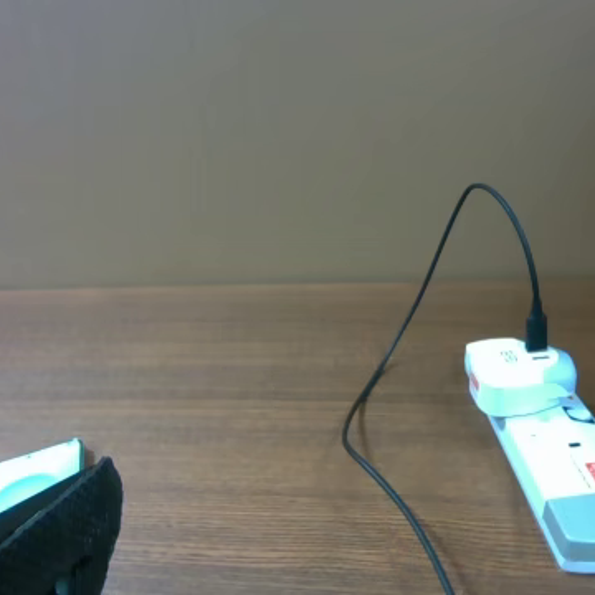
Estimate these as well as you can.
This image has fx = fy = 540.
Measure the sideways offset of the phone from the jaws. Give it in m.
0.247 metres left

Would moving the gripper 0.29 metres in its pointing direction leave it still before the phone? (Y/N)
N

